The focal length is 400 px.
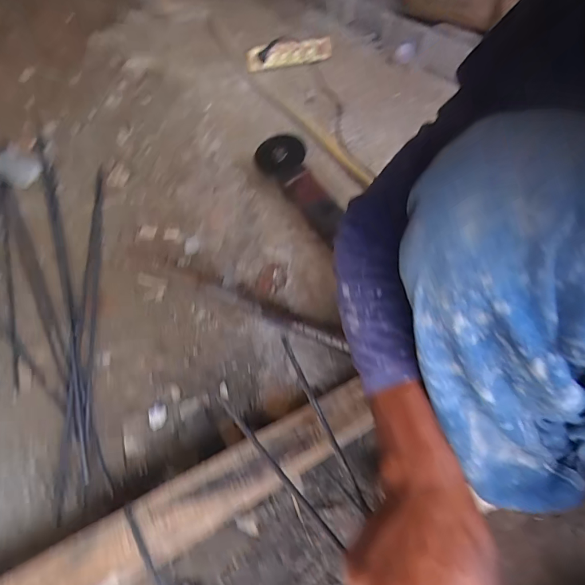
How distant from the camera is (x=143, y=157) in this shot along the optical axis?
1.000m

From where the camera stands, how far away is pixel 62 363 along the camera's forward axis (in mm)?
646

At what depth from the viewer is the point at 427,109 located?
1120 mm

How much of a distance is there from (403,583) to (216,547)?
317 mm

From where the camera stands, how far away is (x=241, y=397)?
2.006 ft

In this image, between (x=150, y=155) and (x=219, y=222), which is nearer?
(x=219, y=222)

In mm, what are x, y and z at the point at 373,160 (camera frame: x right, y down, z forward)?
(188, -306, 928)

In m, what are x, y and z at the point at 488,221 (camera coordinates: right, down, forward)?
(0.094, -0.034, 0.191)

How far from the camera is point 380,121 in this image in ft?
3.554

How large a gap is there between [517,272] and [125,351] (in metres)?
0.625

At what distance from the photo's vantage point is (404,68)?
4.186ft

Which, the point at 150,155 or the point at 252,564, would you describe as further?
the point at 150,155

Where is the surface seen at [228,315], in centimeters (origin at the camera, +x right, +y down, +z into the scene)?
(-10.8, 3.9, 67.2)

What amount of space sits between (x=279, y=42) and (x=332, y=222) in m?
0.801

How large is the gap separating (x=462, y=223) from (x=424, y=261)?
32mm

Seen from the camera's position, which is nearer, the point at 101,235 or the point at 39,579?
the point at 39,579

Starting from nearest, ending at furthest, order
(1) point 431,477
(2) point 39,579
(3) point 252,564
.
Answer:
(1) point 431,477
(2) point 39,579
(3) point 252,564

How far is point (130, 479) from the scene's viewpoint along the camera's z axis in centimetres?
54.3

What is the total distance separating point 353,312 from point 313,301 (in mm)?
294

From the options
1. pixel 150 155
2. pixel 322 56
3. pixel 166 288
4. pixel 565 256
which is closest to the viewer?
pixel 565 256

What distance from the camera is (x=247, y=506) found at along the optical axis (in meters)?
0.468

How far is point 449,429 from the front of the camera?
0.322 metres

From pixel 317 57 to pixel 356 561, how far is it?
136.6 centimetres
